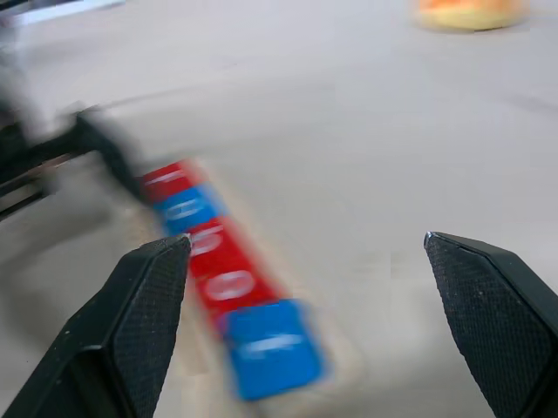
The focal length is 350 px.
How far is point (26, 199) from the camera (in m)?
0.175
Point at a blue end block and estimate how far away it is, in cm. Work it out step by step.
Position in the image: (275, 357)
Edges: (262, 305), (284, 391)
Apparent span = √((284 − 262)² + (391 − 305)²) = 89 px
Physical span ≈ 3.5 cm
Distance = focal length × physical span ÷ apparent span = 350 × 3.5 ÷ 89 = 13.8 cm
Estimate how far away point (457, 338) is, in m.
0.085
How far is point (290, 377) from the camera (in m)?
0.126
